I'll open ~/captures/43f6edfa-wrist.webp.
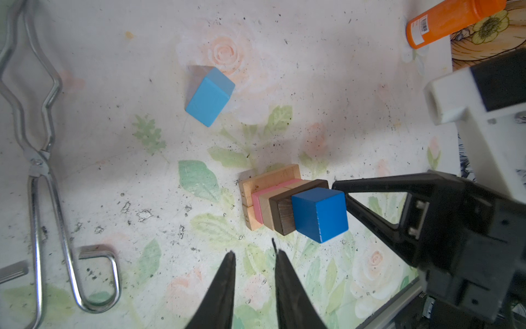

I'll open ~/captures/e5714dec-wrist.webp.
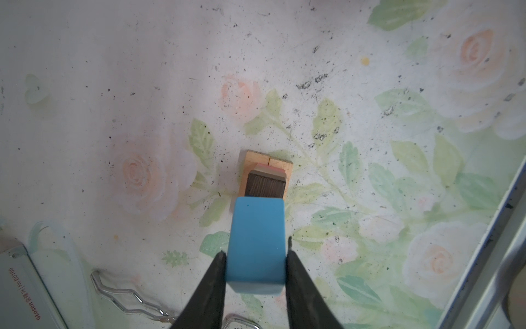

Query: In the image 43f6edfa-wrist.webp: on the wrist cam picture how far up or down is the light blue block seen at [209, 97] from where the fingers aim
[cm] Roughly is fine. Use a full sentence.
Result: The vertical component of the light blue block seen at [209, 97]'s offset from the gripper axis, in the wrist image, is 6 centimeters up.
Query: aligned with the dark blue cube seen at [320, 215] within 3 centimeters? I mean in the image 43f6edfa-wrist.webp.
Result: no
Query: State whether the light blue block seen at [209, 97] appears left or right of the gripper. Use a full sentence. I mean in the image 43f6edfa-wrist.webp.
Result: To bring the tool in line with the light blue block seen at [209, 97], nudge it left.
